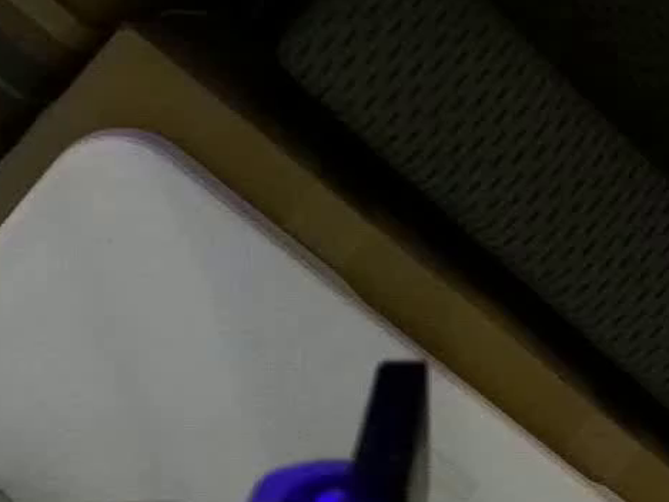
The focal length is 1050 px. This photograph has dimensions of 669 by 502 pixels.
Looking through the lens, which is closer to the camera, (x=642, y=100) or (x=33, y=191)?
(x=33, y=191)

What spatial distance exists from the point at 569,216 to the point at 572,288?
5.3 centimetres

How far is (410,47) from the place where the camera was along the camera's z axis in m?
0.702

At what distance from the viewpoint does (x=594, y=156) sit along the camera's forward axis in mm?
710

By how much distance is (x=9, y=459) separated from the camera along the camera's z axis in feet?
2.314

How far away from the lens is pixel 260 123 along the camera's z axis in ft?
2.302

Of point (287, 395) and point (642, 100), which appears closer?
point (287, 395)

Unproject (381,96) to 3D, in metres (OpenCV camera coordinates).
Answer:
(0.033, -0.103, 0.709)

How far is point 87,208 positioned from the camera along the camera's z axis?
0.671 m

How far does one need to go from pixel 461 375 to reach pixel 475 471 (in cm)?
6.6

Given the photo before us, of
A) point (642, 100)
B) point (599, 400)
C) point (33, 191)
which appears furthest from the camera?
point (642, 100)

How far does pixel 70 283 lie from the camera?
680 mm

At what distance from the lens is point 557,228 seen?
2.363 ft

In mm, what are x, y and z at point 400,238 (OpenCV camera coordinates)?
(45, -8, 711)

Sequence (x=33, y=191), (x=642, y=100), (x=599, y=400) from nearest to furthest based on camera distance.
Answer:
(x=33, y=191) < (x=599, y=400) < (x=642, y=100)

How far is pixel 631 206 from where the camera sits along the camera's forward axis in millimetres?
715

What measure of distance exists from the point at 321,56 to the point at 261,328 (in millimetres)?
184

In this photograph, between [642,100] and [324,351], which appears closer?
[324,351]

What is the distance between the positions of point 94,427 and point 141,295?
0.302 ft

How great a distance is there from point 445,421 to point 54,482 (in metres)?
0.252

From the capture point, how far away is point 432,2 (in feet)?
2.288

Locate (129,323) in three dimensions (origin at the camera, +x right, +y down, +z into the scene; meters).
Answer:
(-0.124, 0.045, 0.684)

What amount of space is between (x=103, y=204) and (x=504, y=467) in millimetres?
309
